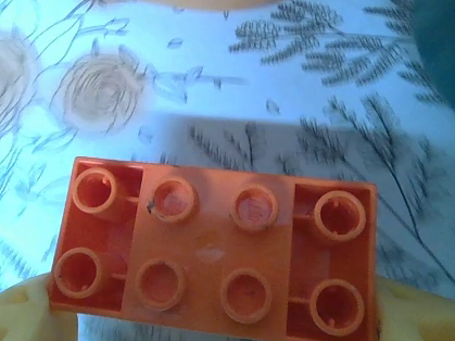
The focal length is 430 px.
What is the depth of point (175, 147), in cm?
12.3
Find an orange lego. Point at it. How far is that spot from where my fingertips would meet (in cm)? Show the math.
Where the fingertips would meet: at (209, 300), depth ≈ 9.3 cm
Orange lego: at (230, 253), depth ≈ 8.1 cm
Ahead = object depth - fingertip depth = 8.1 - 9.3 = -1.2 cm
Right of the fingertips ≈ 0.4 cm
Down from the fingertips ≈ -1.4 cm
Distance = sqrt(ahead^2 + right^2 + down^2) = sqrt((-1.2)^2 + 0.4^2 + (-1.4)^2) = 1.9 cm
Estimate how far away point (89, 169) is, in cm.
8.8
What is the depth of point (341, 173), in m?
0.115
